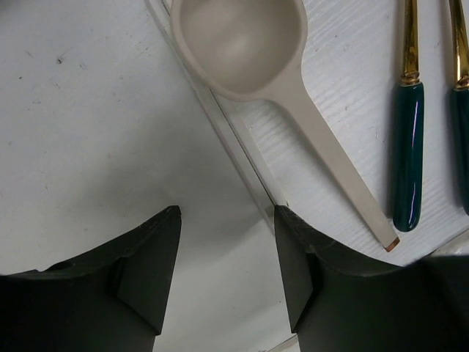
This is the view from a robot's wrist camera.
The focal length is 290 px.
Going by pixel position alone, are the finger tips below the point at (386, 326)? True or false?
false

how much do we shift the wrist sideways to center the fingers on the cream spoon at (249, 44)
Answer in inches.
right: 0.4 in

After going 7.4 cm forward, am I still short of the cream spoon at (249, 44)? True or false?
false

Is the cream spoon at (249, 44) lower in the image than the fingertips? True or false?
false

